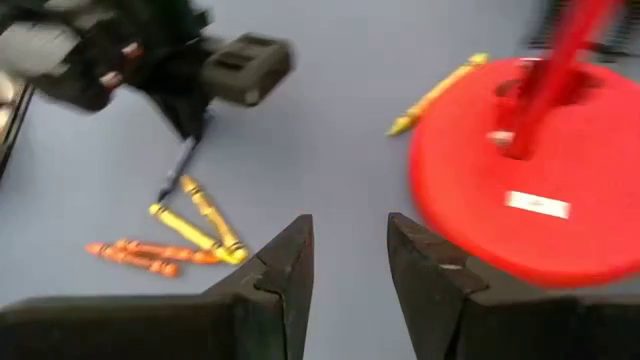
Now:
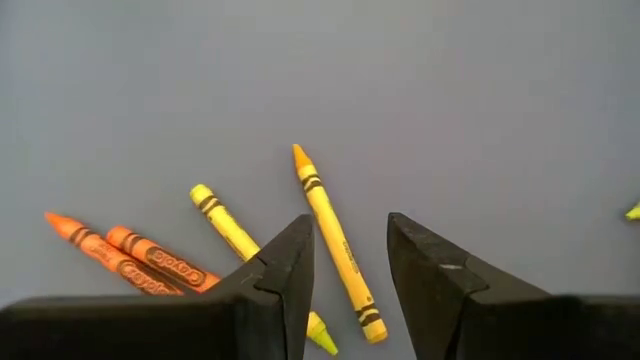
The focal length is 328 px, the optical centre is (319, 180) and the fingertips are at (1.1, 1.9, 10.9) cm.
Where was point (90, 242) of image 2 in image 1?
[108, 252]
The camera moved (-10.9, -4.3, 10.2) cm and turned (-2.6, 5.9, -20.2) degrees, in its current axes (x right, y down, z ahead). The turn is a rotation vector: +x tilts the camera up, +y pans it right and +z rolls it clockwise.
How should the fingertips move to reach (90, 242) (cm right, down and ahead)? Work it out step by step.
Match in image 1: (108, 252)
Lens distortion: small
Without the rotation = (108, 252) rotated by (2.6, -5.9, 20.2) degrees = (48, 153)
Disparity in y = 153 - 242 = -89 px
Pixels from centre = 153 - 180 = -27 px
Depth = (focal length × move down - pixels from centre × move ahead) / disparity = (328 × (-4.3) - (-27) × 10.2) / (-89) = (-1410.4 - (-275.4)) / (-89) = -1135 / (-89) = 12.8 cm
Right of the camera ≈ -9.1 cm
Down from the camera ≈ 2.4 cm
From the fingertips = (right, down, depth) - fingertips = (-9.1, 2.4, 12.8) - (1.1, 1.9, 10.9) = (-10.2, 0.5, 1.9) cm
Between the fingers? no
